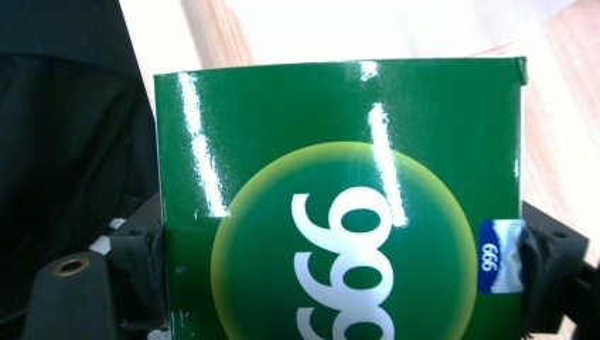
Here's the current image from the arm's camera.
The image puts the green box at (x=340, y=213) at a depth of 0.067 m.
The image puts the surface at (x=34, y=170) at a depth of 0.199 m.
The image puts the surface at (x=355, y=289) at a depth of 0.068 m.
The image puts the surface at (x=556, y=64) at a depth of 0.187 m.
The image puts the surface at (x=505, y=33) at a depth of 0.187 m.
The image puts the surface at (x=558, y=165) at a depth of 0.182 m.
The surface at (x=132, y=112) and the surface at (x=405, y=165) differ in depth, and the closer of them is the surface at (x=405, y=165).
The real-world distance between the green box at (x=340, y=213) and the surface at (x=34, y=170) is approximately 0.225 m.
